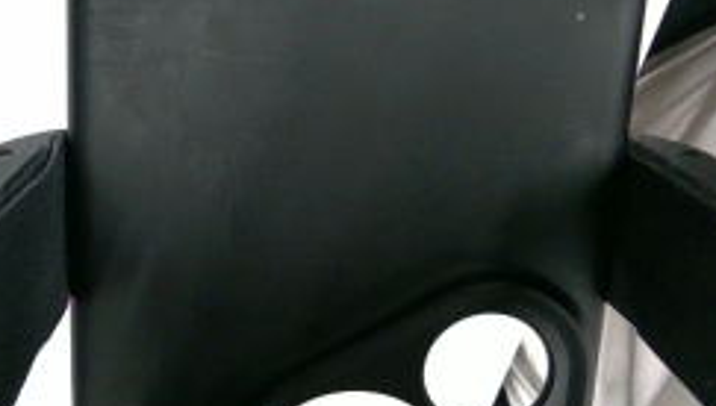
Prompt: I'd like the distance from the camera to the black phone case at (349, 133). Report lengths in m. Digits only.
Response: 0.081

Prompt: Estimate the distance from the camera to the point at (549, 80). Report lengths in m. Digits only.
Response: 0.084

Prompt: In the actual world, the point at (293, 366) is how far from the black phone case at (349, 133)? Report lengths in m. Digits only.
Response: 0.032

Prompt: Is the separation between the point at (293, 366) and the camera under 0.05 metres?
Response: No

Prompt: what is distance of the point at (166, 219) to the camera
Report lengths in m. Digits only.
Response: 0.081

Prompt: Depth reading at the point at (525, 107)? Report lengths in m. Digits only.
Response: 0.084

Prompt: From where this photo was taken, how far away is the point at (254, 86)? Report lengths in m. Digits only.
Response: 0.078

